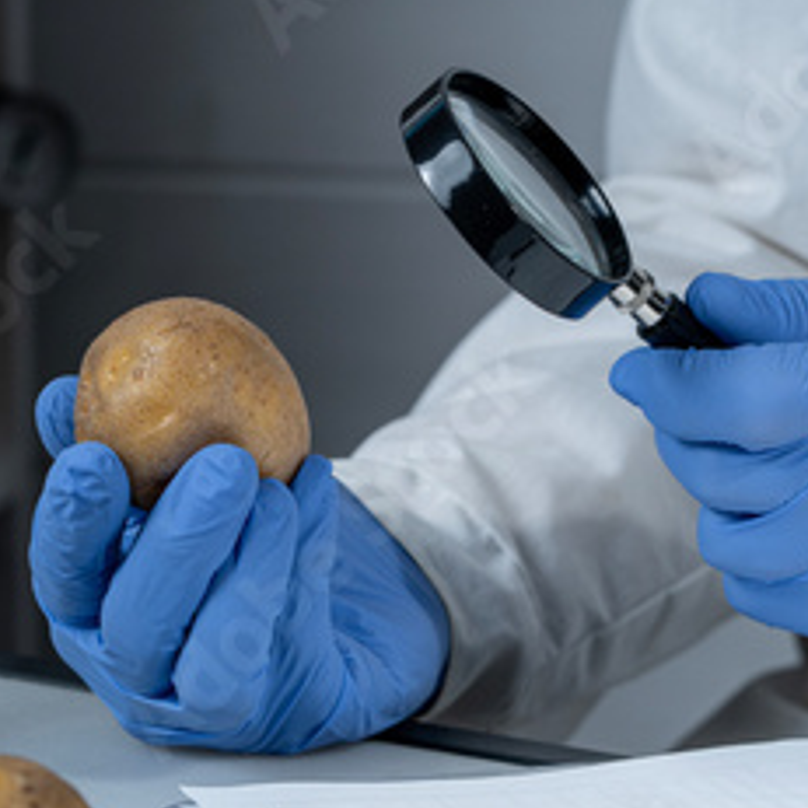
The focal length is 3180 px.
### Estimate how far from the lens the magnifying glass at (533, 208) is. I need it in mm. Roughly is fine. Number only.
1015

### Estimate how far from the lens point (624, 536) is. I need it in mm. Roughly is fine. Number only.
1387

### Estimate how far from the lens point (96, 526) is. I need it in mm. Roughly is fine. Number only.
1068

### Estimate how far from the lens point (645, 571) is. I need it in mm. Roughly is fine. Number only.
1396

### Estimate how far from the lens point (211, 540) is. I need it in mm. Roughly is fine. Number only.
1055

### Give me the direct distance from the magnifying glass at (533, 208) to point (96, 526). I need it in mm. Roughly is fine. Number only.
184

